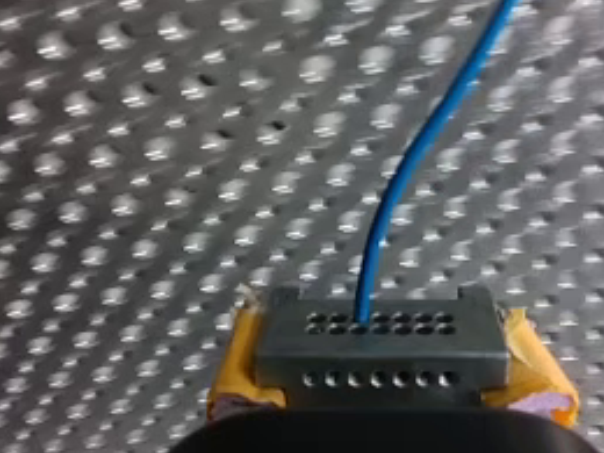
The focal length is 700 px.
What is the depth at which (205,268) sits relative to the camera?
0.278 meters

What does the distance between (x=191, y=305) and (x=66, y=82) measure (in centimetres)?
9.9

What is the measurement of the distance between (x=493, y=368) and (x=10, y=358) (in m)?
0.255

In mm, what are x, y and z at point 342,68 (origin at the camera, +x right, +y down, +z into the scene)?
(13, -52, 230)

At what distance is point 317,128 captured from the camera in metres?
0.243

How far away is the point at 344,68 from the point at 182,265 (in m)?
0.104

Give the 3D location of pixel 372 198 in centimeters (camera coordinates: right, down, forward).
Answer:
(2.6, -1.0, 25.5)

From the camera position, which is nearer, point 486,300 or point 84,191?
point 486,300

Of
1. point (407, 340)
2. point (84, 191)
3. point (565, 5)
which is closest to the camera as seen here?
point (407, 340)

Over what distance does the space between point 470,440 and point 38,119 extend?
0.695ft

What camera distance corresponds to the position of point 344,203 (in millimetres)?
258

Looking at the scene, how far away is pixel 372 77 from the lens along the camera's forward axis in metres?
0.231

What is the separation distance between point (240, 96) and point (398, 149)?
5.7 centimetres

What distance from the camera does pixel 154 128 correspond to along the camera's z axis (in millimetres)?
247

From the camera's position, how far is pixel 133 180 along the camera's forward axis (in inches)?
10.18

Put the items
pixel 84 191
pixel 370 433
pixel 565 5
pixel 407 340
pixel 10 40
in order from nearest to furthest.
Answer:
pixel 370 433 < pixel 407 340 < pixel 565 5 < pixel 10 40 < pixel 84 191

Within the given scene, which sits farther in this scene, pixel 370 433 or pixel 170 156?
pixel 170 156

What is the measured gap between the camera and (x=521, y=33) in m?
0.219

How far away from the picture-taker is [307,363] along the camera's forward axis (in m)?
0.112

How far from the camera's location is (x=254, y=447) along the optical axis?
3.07 inches

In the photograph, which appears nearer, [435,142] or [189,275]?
[435,142]

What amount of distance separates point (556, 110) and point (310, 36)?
0.087 m

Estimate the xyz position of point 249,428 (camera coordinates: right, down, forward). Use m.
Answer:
(-0.006, 0.023, 0.081)
